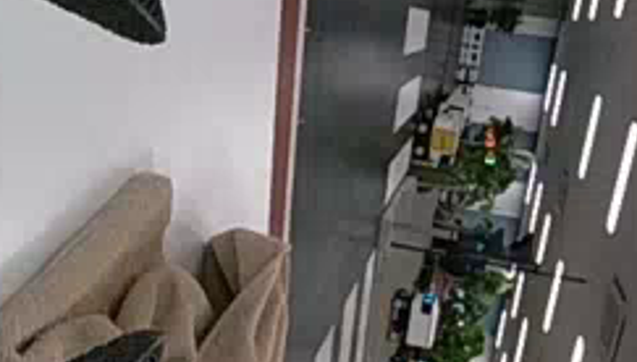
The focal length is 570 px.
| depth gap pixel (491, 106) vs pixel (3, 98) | 11.6 metres. |
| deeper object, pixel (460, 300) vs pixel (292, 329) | Pixel (460, 300). |
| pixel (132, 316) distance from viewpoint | 0.4 metres. |
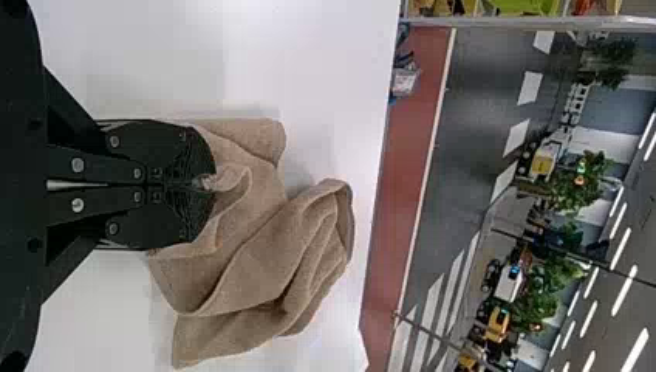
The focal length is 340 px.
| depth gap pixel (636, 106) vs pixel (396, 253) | 6.4 metres. |
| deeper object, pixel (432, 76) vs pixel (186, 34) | Pixel (432, 76). |
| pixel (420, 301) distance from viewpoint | 4.2 metres. |
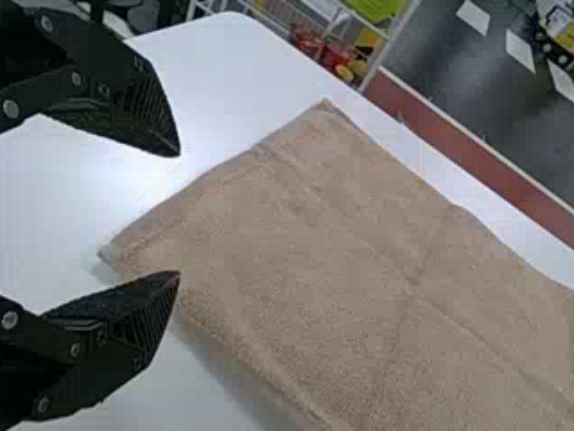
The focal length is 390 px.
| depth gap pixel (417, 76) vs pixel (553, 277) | 2.7 metres. |
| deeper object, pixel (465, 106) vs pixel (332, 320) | Pixel (465, 106). |
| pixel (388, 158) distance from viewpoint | 0.5 metres. |
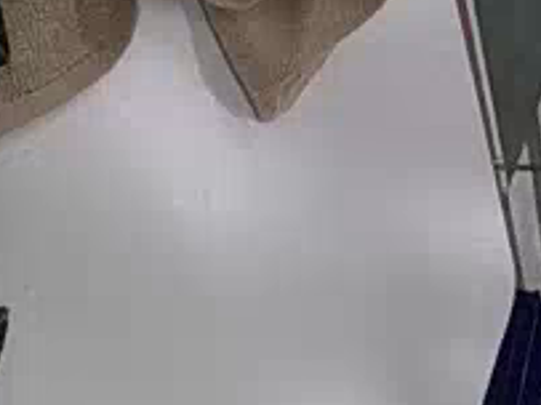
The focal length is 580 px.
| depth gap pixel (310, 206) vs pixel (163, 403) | 0.1 metres. |
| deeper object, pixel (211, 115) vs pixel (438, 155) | Pixel (438, 155). |
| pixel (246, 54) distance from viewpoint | 0.3 metres. |
